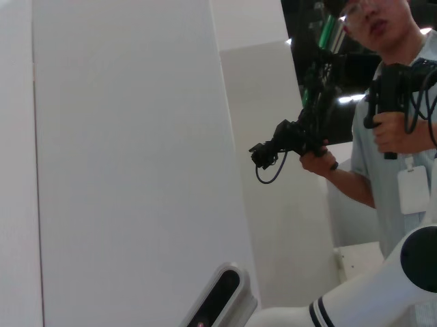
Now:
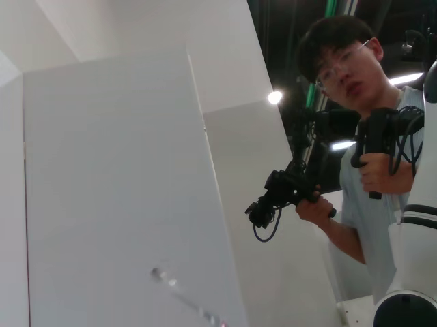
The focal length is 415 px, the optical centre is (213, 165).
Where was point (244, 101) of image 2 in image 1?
[257, 42]
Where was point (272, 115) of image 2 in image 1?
[286, 60]
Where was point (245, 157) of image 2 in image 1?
[254, 100]
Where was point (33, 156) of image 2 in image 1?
[43, 78]
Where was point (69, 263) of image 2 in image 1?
[79, 188]
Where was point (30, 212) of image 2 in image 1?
[40, 135]
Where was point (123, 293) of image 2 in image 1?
[133, 219]
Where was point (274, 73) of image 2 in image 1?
[287, 17]
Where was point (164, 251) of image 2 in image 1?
[175, 182]
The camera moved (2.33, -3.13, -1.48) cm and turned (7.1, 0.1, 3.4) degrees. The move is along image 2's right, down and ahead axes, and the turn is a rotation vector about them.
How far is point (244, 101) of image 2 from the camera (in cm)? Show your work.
In image 1: (257, 42)
Lens distortion: small
Without the rotation = (257, 42) rotated by (-7.1, -0.1, -3.4) degrees = (249, 94)
Shift in y = 94 − 101 = -7 px, too small to triangulate
Depth by eye ≈ 211.9 cm
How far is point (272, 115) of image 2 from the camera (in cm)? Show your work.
In image 1: (286, 60)
Lens distortion: small
Without the rotation = (286, 60) rotated by (-7.1, -0.1, -3.4) degrees = (279, 109)
Shift in x = 279 − 272 = 7 px, too small to triangulate
Depth by eye ≈ 207.5 cm
